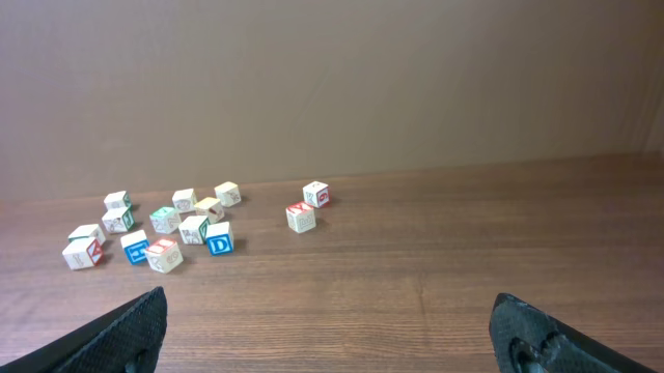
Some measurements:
If one arm comes in from the left edge of the photo and another from the right, which arm is nearer to the blue-marked cube seen at <220, 233>, right or left? -> left
If this photo were printed on thin paper, held up to a light and viewed from the back, on which side would the blue-marked cube seen at <220, 233> be: right or left? -> right
Without any mirroring error, which side of the gripper does the pale block seen at <162, 253> show up on in the camera image, left or right? -> left
